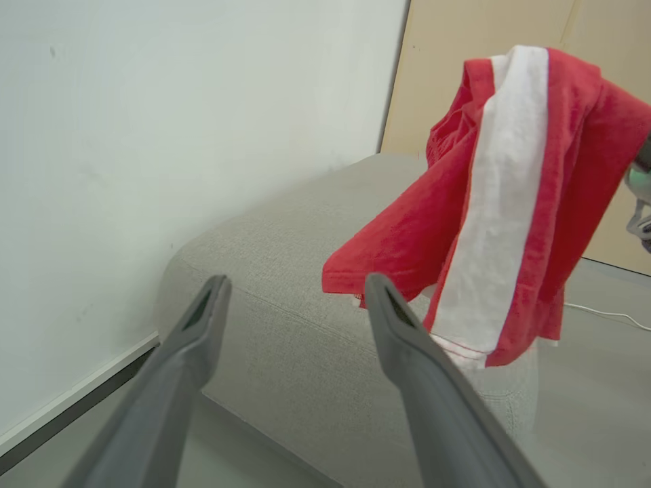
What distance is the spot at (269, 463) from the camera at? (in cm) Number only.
55
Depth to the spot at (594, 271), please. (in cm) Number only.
137
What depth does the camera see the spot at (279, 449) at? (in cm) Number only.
49
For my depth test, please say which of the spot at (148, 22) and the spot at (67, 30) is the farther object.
spot at (148, 22)
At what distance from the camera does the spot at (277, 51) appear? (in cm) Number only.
77
